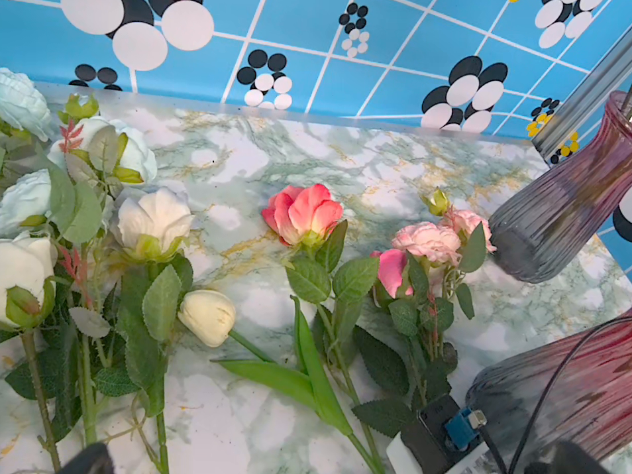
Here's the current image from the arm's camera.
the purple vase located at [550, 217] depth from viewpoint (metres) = 0.516
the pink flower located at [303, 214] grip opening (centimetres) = 6.3
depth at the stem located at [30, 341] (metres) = 0.302
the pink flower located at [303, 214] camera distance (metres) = 0.425
